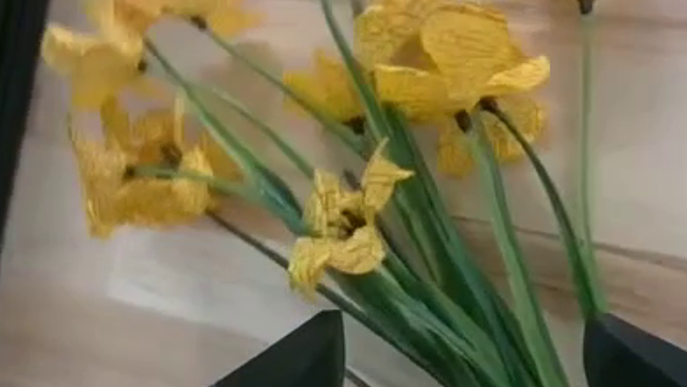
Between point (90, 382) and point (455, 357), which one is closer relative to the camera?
point (455, 357)

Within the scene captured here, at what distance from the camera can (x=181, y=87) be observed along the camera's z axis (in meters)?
0.150

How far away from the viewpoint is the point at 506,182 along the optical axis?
12.7 centimetres

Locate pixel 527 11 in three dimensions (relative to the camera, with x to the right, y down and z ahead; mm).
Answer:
(43, -42, 130)

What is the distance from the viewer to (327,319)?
0.103 m

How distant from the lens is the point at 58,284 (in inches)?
6.73

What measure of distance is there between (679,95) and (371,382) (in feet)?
0.309

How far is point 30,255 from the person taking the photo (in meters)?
0.176

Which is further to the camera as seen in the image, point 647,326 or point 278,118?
point 278,118

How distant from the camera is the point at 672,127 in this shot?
0.378ft

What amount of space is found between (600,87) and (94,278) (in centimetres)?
14.2

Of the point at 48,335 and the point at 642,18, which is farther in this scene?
the point at 48,335

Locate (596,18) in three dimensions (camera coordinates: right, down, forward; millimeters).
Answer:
(57, -39, 124)

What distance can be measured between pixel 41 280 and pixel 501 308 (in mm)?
134

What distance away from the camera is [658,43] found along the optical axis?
119mm

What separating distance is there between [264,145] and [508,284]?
0.071m

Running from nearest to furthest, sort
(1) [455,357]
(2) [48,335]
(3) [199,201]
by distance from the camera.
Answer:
(1) [455,357] < (3) [199,201] < (2) [48,335]

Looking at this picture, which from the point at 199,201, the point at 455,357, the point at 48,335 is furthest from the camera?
the point at 48,335

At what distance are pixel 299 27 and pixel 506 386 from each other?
102mm

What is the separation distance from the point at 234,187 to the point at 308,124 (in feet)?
0.082

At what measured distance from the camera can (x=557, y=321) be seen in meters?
0.118

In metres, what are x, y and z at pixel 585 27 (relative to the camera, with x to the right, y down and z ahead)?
(0.054, -0.037, 0.123)

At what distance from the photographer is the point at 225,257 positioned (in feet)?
0.498
